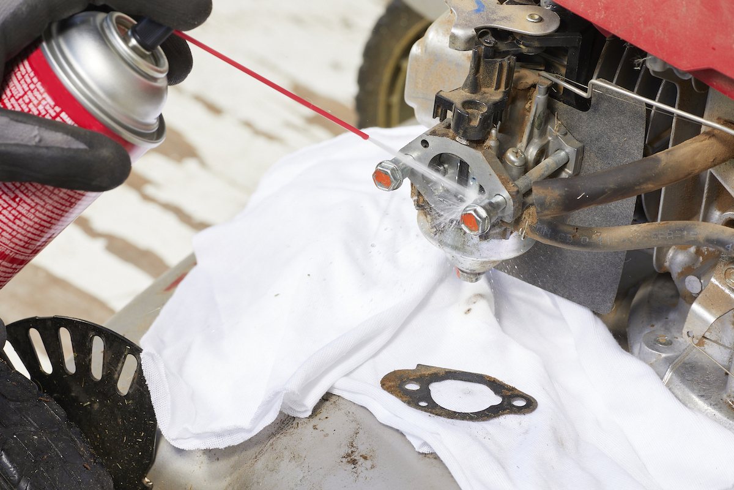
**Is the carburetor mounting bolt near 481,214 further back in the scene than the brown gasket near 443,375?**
No

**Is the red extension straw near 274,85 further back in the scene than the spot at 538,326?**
No

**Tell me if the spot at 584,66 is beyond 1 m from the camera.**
No

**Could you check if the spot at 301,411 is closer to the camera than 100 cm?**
Yes

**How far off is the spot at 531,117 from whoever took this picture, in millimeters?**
475 mm

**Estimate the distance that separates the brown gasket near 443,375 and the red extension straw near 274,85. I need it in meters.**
0.171 m

